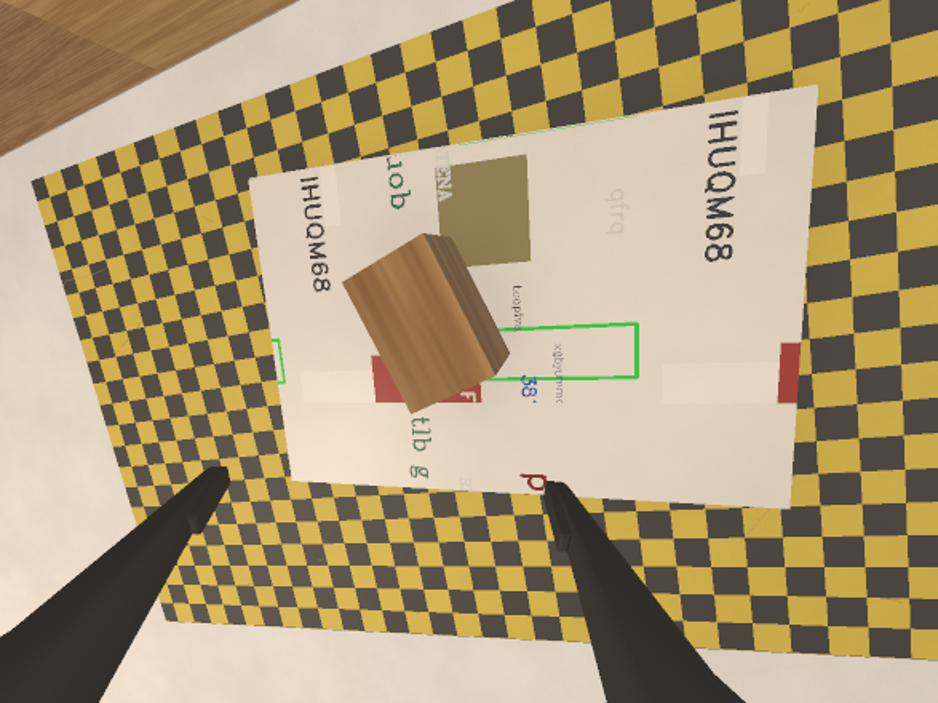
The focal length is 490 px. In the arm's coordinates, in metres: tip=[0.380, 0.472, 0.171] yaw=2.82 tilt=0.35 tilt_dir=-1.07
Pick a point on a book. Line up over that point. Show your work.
Book: at (585, 299)
Spot straight below the gripper: (469, 380)
Gap right in the image ≈ 0.036 m
Gap up in the image ≈ 0.027 m
Image right, in the arm's axes = (cos(yaw), sin(yaw)) = (cos(2.82), sin(2.82)) = (-0.949, 0.316)
Image up, in the arm's axes = (-sin(yaw), cos(yaw)) = (-0.316, -0.949)
Move = gap right * image right + gap up * image up = 0.036 * (-0.949, 0.316) + 0.027 * (-0.316, -0.949) = (-0.043, -0.014) m
Target = tip + move = (0.380, 0.472) + (-0.043, -0.014) = (0.337, 0.458) m
Distance to move = sqrt((-0.043)^2 + (-0.014)^2) = 0.045 m
Lined up before moving (within 0.02 m)? 0.045 >= 0.02, so no
